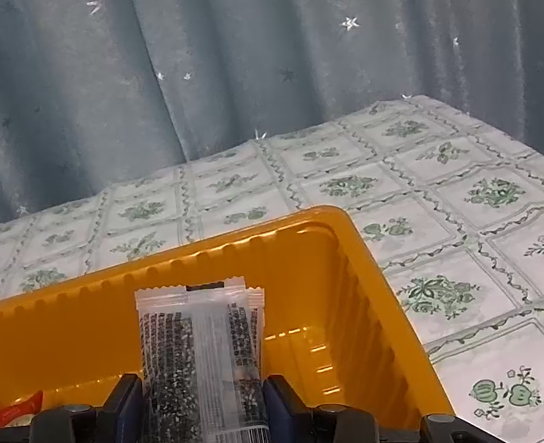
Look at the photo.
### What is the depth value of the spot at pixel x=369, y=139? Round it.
55 centimeters

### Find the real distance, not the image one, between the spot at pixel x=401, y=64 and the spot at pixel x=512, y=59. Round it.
25 centimeters

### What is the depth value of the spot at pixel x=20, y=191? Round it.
66 centimeters

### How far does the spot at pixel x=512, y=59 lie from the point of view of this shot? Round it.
73 centimeters

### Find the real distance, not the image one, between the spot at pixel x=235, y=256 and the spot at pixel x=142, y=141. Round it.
37 centimeters

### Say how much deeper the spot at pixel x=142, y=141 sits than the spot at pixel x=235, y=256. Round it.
32 centimeters

